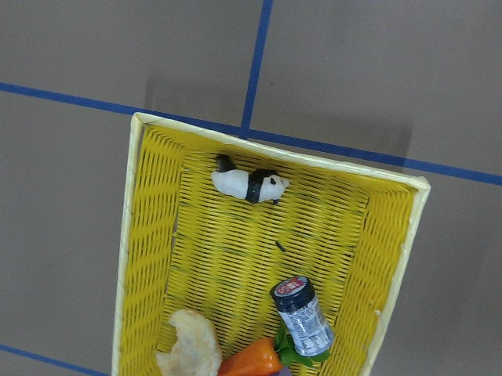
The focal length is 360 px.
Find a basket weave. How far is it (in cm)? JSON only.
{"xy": [199, 250], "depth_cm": 45.2}
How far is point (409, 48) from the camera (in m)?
0.366
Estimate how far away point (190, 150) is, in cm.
41.7
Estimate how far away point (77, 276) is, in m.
0.497
